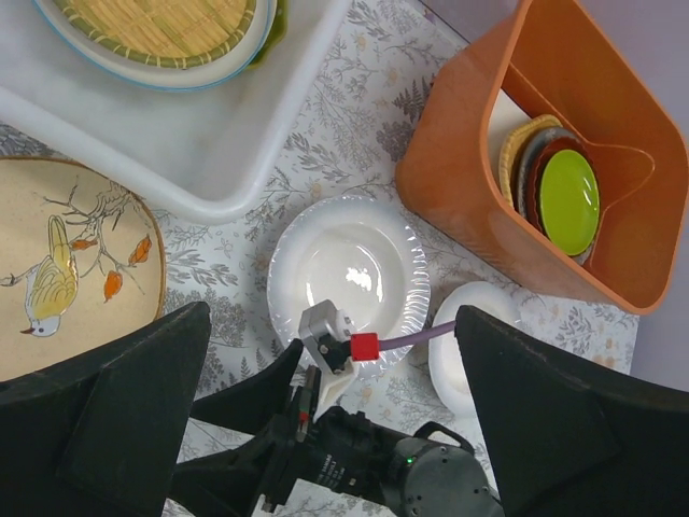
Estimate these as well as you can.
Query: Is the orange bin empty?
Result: No, it holds stacked dishes.
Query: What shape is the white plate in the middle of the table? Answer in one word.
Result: Round
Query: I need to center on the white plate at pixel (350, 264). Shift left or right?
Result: right
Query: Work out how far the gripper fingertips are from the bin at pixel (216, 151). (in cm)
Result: 33.3 cm
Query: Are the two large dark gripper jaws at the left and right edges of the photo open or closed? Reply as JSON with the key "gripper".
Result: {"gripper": "open"}
